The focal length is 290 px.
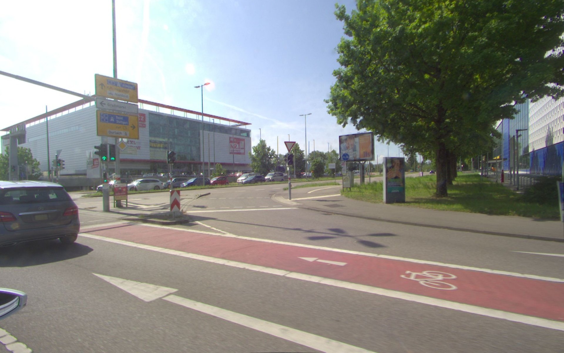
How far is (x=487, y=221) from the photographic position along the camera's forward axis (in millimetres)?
9940

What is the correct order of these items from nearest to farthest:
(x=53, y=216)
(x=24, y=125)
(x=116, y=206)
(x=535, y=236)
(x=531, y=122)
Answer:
(x=53, y=216), (x=535, y=236), (x=116, y=206), (x=24, y=125), (x=531, y=122)

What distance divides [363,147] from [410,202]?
50.3ft

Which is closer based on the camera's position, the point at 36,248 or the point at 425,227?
the point at 36,248

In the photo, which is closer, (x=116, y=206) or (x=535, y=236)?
(x=535, y=236)

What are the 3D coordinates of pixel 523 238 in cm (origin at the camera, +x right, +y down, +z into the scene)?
(660, 148, 791)

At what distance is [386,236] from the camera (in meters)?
8.14

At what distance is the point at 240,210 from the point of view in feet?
47.5

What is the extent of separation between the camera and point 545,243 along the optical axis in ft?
23.7

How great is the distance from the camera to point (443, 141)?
651 inches

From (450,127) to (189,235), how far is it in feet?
47.8

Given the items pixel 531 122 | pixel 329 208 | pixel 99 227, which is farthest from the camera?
pixel 531 122

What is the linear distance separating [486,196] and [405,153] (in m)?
24.4

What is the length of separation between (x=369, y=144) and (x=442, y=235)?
22411mm

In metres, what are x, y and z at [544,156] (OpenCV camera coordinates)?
(40.09, -3.69, 44.11)

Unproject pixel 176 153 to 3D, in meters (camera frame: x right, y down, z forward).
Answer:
(-6.53, -1.71, 17.85)

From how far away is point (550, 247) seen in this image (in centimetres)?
675

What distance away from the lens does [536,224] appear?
30.3 ft

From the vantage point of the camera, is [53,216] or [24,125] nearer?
[53,216]

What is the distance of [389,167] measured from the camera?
51.1ft

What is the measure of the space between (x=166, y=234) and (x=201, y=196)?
566 inches

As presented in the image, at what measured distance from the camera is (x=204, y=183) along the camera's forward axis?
123 feet

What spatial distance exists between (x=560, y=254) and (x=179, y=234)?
9165 mm
